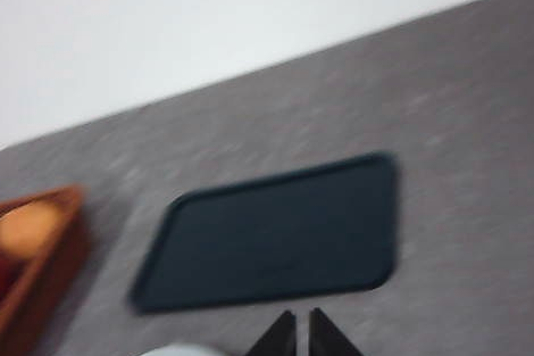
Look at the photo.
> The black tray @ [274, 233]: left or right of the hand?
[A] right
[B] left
[B]
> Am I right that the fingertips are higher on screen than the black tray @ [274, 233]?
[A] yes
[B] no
[B]
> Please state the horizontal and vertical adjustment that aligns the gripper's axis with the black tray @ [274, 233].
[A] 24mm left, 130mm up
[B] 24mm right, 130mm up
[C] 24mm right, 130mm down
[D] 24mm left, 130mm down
[D]
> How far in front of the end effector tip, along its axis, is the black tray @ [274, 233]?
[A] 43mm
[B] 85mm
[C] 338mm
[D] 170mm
[C]
